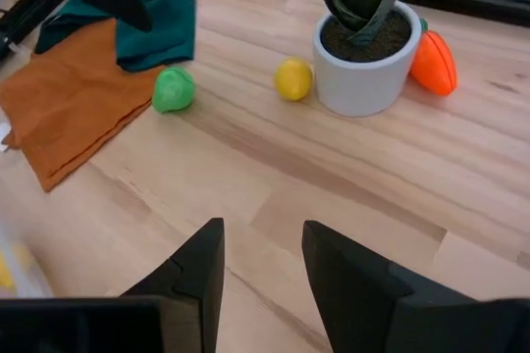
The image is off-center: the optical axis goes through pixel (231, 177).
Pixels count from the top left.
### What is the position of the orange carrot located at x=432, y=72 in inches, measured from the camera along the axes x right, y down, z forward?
8.0, -4.2, 12.4

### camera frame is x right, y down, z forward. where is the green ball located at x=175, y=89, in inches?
-2.5, -4.3, 15.1

